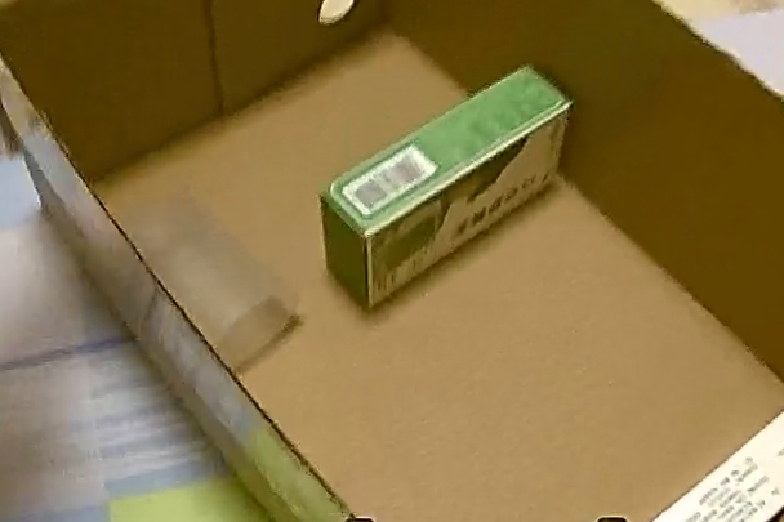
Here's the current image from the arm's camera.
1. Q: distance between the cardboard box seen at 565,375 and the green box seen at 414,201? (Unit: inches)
3.9 in
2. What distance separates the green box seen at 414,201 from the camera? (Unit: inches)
15.0 in
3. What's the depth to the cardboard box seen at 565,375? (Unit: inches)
16.2 in
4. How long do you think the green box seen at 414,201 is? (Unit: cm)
12.4 cm
